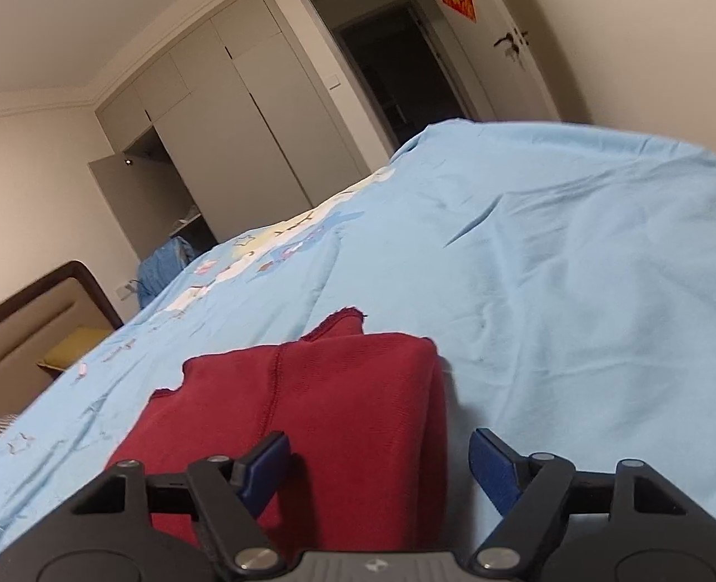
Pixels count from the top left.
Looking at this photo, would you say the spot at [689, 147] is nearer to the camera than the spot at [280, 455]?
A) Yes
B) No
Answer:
B
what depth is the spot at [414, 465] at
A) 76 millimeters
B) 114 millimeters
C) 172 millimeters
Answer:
B
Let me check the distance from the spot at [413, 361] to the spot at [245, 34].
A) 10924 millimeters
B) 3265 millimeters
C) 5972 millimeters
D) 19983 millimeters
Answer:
B
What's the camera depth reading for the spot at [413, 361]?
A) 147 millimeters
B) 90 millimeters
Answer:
A
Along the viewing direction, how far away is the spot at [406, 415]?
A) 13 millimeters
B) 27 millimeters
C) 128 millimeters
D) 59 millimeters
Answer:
C
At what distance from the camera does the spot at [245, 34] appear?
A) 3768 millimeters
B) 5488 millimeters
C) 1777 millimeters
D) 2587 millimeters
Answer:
D
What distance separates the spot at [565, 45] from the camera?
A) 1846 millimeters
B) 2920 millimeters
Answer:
A
